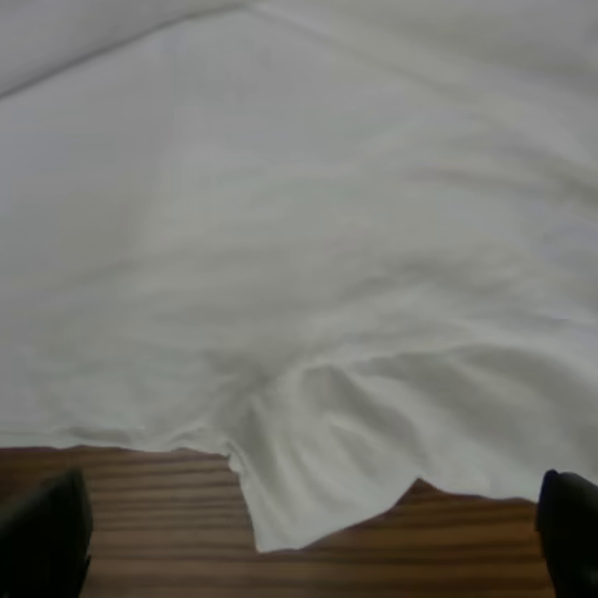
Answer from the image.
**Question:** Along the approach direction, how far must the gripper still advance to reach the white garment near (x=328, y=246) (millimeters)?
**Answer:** 135

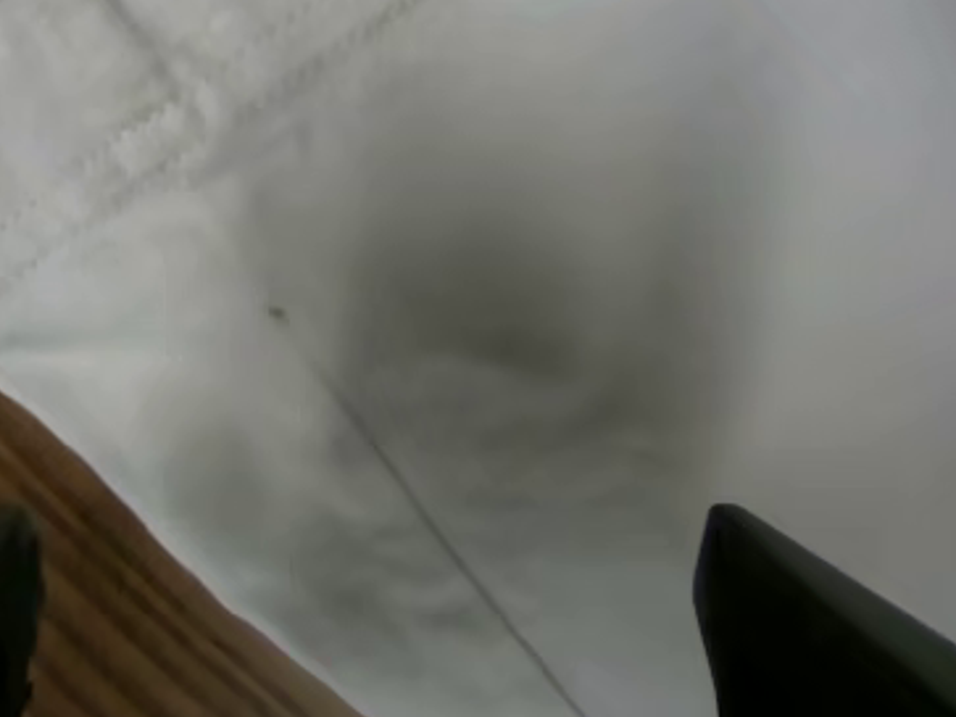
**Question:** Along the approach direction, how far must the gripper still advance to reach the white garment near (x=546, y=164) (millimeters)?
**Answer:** 30

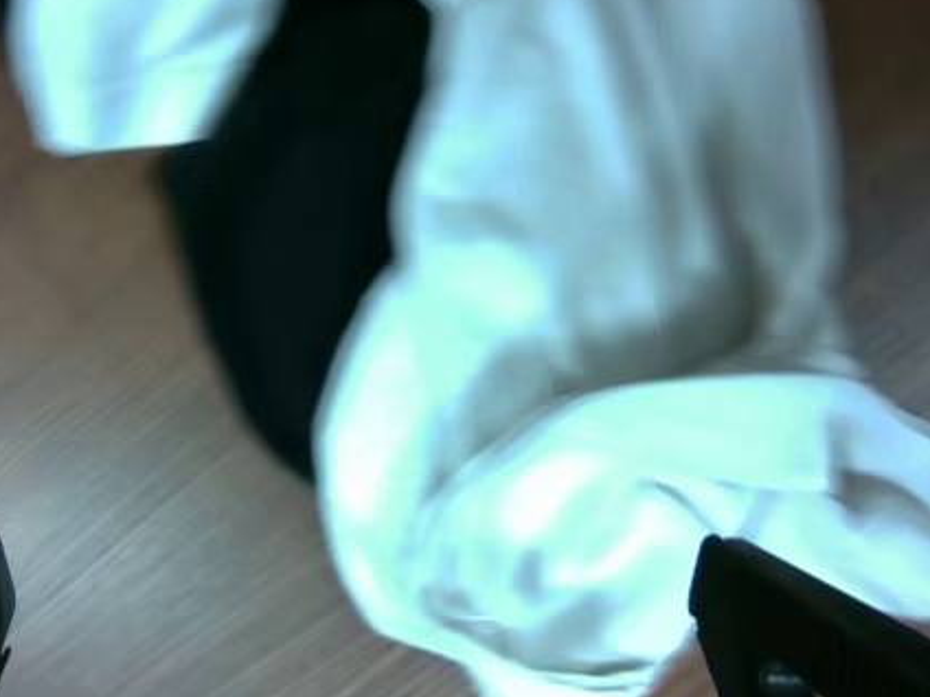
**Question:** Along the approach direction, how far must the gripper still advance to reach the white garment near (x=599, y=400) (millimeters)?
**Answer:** 94

